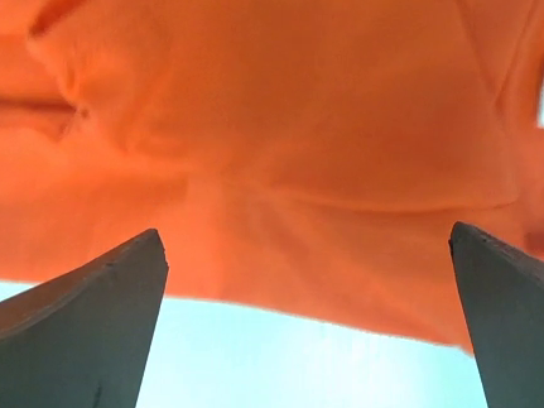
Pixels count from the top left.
(1) How far are the pincers' tips from the shirt at [287, 84]?
A) 6 in
B) 3 in
C) 10 in
Solution: B
